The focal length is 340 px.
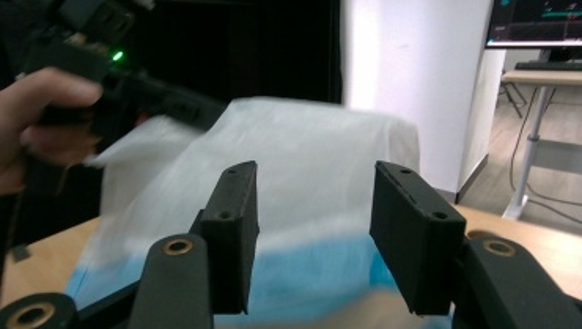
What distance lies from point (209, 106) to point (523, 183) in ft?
6.476

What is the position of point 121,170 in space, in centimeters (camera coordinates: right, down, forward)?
(-11.5, 0.4, 23.0)

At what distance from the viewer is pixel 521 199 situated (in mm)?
1785

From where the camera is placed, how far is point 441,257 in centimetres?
7.2

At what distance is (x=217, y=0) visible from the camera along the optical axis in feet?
4.644

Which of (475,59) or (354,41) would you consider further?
(354,41)

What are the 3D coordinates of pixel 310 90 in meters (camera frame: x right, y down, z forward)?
(0.095, -0.357, 1.663)

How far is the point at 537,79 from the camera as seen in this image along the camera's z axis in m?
1.338

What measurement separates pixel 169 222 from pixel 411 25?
1.842m

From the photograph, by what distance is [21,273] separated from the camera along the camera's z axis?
17.88 inches

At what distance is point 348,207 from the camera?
0.215 metres

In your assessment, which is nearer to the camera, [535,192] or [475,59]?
[475,59]

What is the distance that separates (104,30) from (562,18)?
6.191 feet

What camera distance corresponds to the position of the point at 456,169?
1.852 metres

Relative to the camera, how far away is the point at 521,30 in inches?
61.99

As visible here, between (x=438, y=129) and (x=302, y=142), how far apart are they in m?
1.803

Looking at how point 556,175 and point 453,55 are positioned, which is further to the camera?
point 556,175
